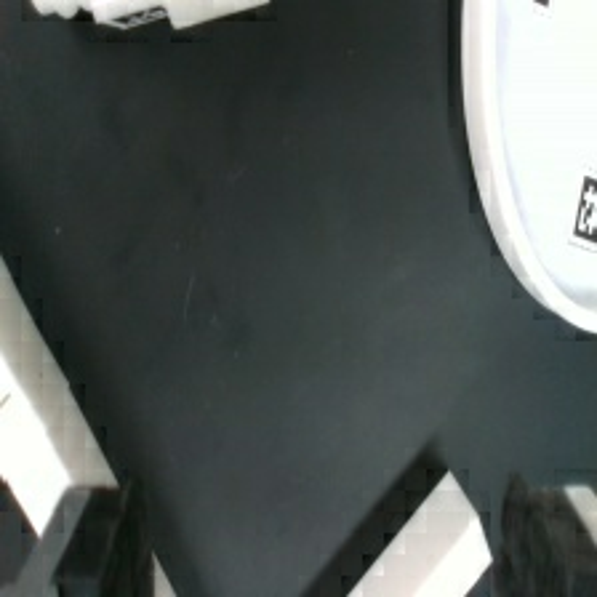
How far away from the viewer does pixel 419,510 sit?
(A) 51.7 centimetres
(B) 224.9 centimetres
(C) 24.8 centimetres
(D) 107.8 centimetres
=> (C) 24.8 centimetres
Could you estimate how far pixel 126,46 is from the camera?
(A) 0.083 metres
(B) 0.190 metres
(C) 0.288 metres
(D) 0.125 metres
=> (B) 0.190 metres
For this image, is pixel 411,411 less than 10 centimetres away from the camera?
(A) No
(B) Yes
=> (A) No
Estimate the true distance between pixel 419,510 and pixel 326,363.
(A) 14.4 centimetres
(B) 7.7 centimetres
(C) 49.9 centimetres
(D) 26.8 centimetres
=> (B) 7.7 centimetres
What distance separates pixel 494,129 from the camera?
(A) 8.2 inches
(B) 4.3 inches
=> (A) 8.2 inches
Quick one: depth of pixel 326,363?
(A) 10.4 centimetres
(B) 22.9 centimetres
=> (B) 22.9 centimetres
